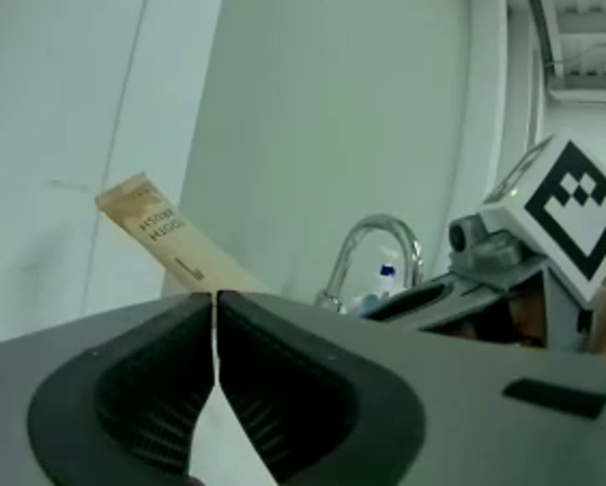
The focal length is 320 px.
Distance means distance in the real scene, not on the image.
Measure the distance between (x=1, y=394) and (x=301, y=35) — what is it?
0.728 meters

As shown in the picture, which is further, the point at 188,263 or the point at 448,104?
the point at 448,104

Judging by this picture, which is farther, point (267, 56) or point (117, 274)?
point (267, 56)

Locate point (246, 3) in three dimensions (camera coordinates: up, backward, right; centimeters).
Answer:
(43.2, -47.7, -8.5)

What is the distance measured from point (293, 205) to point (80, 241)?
1.633 feet

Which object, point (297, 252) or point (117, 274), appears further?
point (297, 252)

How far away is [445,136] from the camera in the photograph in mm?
1345

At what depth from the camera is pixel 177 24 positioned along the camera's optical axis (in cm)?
27.3

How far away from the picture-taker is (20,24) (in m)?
0.165

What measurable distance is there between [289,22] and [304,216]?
1.420ft

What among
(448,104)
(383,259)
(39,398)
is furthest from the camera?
(448,104)

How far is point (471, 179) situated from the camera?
1513 millimetres

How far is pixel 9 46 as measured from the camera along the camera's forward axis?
16.7cm

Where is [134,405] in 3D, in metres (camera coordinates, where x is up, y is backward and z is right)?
(-0.041, -0.070, -0.037)

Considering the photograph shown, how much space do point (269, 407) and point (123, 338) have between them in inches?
1.74

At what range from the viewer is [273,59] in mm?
565

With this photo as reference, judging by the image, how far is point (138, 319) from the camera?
0.086 metres

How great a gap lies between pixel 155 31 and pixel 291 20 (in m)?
0.412

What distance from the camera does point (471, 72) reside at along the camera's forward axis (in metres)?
1.439

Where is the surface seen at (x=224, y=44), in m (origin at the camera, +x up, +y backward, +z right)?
(0.341, -0.475, -0.125)

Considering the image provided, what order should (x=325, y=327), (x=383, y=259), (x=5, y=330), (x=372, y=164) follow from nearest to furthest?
(x=325, y=327), (x=5, y=330), (x=372, y=164), (x=383, y=259)

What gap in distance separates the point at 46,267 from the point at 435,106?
1336 mm

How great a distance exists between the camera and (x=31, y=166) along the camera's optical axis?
223 mm
